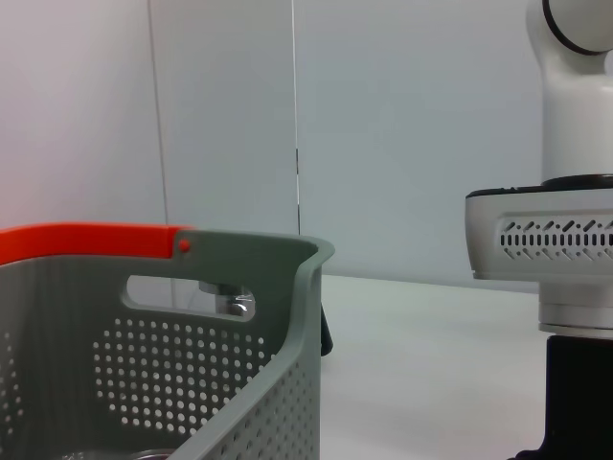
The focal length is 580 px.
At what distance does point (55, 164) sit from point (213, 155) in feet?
0.836

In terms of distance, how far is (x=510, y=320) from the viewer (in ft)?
2.441

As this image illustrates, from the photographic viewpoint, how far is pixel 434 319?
75.2cm

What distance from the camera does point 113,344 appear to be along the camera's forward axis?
0.447m

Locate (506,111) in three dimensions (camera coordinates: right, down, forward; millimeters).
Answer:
(290, -173, 828)

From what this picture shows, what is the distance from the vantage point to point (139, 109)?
22.76 inches

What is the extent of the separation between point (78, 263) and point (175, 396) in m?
0.124

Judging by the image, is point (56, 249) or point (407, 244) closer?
point (56, 249)

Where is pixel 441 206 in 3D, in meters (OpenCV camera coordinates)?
(0.215, -0.043, 0.892)

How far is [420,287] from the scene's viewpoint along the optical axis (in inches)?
35.11

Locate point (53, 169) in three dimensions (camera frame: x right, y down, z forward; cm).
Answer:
(-20.2, -5.4, 48.3)

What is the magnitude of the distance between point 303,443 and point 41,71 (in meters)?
0.349

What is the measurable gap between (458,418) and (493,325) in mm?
242

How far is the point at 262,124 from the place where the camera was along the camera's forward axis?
38.51 inches

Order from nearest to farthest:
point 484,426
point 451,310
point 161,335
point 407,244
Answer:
point 161,335 → point 484,426 → point 451,310 → point 407,244

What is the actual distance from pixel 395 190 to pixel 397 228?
0.061 m

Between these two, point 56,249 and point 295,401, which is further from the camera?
point 56,249

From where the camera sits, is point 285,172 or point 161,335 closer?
point 161,335

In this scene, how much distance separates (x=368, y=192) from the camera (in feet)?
3.063

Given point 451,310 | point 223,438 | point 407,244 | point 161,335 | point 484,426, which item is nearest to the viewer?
point 223,438

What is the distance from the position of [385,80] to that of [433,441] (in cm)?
57.1

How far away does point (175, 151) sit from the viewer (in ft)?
2.097

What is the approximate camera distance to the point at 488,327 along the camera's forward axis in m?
0.724
